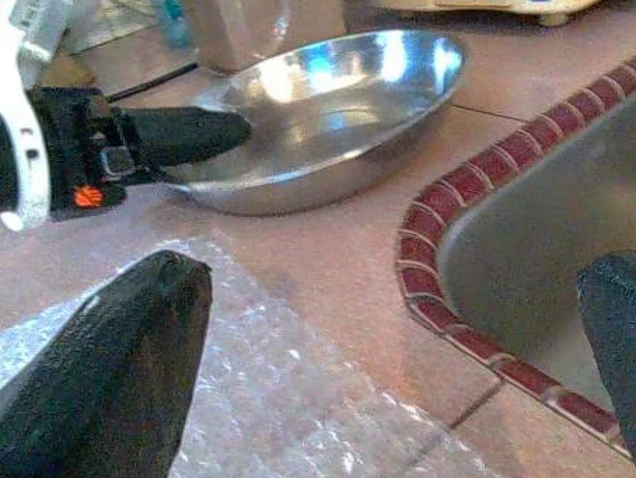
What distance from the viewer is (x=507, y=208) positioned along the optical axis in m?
0.276

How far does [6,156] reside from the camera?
0.815 ft

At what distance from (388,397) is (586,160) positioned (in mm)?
207

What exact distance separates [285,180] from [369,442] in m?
0.132

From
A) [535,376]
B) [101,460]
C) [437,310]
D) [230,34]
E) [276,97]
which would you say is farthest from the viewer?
[230,34]

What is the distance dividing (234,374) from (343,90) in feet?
0.751

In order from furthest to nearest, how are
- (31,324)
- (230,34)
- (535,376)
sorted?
(230,34) > (31,324) > (535,376)

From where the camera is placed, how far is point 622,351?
84 mm

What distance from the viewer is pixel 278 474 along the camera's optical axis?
15.7cm

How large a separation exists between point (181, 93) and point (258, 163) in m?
0.208

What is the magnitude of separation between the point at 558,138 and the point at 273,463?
22.0 centimetres

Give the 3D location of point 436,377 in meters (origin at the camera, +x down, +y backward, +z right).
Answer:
(0.042, -0.170, 0.036)

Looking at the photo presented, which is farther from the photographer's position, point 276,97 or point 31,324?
point 276,97

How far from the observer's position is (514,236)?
0.283 metres

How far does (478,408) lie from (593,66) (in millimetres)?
261

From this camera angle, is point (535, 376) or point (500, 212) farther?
point (500, 212)

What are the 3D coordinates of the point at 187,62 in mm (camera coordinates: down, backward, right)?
(-190, -614, -141)

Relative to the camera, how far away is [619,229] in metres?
0.343

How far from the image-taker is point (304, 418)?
17.1 cm

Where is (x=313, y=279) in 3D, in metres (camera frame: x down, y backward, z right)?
(0.016, -0.227, -0.002)

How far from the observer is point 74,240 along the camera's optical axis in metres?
0.316

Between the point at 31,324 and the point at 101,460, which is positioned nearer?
the point at 101,460

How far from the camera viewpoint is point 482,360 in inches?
6.71
